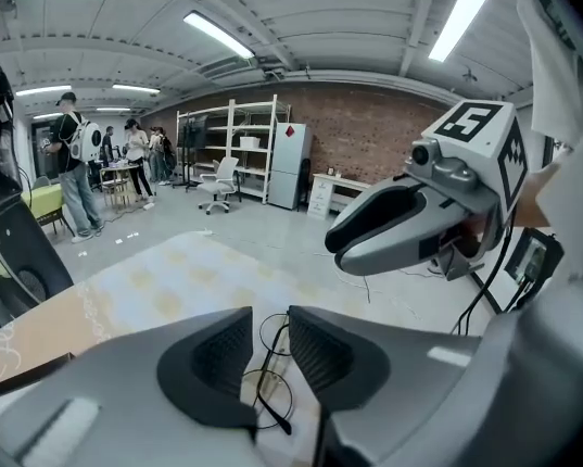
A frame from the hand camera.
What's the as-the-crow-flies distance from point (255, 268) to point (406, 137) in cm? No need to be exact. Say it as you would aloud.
three hundred thirty-nine centimetres
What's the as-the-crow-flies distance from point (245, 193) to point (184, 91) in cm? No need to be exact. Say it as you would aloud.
three hundred ninety-four centimetres
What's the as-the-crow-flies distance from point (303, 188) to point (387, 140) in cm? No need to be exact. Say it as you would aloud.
one hundred seventy-six centimetres
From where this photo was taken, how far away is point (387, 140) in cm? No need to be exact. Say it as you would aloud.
two hundred forty-seven centimetres
